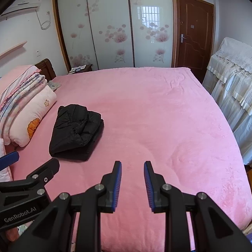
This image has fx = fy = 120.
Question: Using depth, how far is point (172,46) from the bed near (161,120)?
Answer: 169.8 centimetres.

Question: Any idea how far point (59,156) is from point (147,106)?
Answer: 64.2 centimetres.

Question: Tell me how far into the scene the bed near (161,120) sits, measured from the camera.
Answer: 69.8 centimetres.

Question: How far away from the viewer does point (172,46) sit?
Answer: 159.3 centimetres.

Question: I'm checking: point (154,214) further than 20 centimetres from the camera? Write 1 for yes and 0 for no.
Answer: 1

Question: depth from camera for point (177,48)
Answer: 199.1 centimetres.

